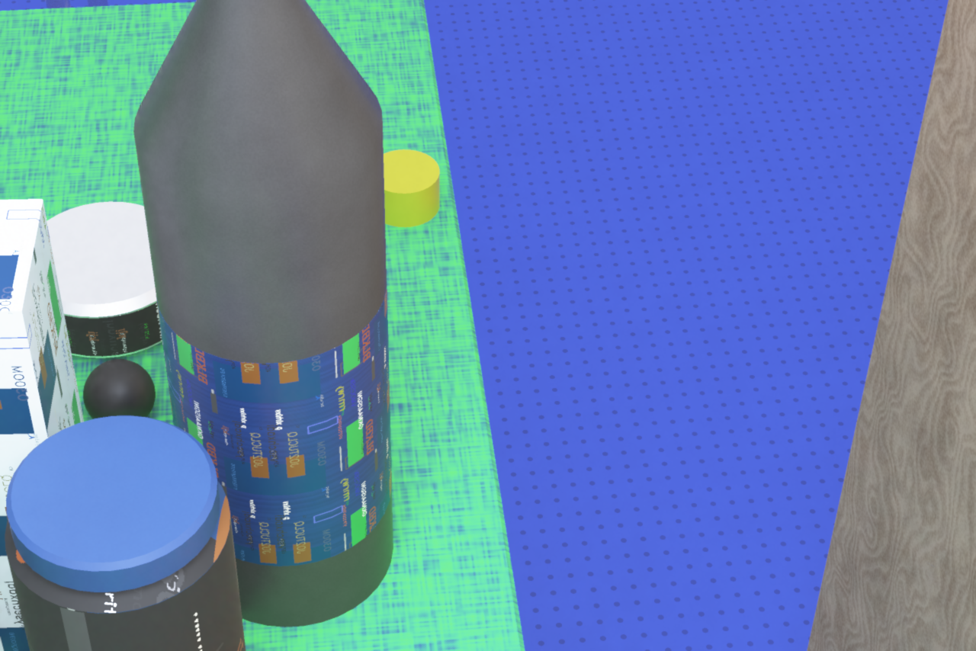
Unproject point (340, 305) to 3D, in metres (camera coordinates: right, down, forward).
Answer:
(-0.054, -0.007, 0.682)

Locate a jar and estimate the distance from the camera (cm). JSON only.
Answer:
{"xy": [123, 542], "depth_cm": 62.8}

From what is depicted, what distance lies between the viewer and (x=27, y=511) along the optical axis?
2.089ft

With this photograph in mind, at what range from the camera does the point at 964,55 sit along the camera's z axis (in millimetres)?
1191

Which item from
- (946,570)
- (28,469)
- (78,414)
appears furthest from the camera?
(946,570)

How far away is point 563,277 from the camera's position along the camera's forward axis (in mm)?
2377

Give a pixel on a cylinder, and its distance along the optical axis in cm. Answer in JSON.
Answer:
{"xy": [410, 187], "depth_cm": 97.4}

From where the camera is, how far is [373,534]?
0.78 meters

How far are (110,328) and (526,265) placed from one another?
1.52 meters

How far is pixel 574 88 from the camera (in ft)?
8.78

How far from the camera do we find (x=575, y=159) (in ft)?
8.38

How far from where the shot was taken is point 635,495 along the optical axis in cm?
210.8

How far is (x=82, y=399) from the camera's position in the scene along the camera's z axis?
0.89 m

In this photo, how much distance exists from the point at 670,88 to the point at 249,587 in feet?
6.52

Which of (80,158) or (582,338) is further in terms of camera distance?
(582,338)

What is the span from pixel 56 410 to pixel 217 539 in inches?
3.75

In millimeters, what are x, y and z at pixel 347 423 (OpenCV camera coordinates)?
(-54, 38, 725)

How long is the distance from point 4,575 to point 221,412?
11.4 cm

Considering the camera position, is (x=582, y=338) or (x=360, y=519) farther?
(x=582, y=338)
